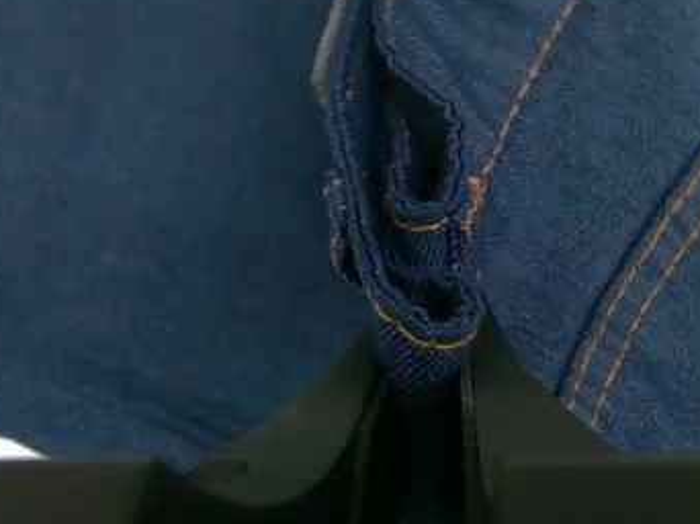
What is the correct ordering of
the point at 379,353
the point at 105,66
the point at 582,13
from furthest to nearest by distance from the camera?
the point at 105,66 → the point at 582,13 → the point at 379,353

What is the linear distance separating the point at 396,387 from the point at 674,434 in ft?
0.519

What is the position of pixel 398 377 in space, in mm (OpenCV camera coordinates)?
(7, 15, 104)

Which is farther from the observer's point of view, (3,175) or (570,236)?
(3,175)

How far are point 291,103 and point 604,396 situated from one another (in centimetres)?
13.0

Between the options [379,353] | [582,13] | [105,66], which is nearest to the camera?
[379,353]

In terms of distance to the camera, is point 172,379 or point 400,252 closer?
point 400,252

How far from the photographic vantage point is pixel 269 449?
0.082m

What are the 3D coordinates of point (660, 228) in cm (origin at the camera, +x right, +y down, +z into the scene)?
(9.1, -1.0, 22.4)

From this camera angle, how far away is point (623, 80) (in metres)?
0.220

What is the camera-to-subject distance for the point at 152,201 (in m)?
0.265

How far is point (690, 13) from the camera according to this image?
22.1 cm

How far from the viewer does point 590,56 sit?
21.8 cm

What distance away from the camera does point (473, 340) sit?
0.371 feet

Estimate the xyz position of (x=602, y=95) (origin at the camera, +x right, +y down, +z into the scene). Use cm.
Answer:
(7.3, -4.8, 22.0)

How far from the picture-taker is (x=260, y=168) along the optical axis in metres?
0.257

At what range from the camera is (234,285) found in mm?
264

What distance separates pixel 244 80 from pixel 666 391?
0.527ft

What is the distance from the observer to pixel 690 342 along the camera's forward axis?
227mm

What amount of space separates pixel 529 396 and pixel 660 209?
0.152 m

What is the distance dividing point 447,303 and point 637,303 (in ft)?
0.411

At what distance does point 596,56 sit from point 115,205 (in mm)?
158

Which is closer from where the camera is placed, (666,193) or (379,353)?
(379,353)
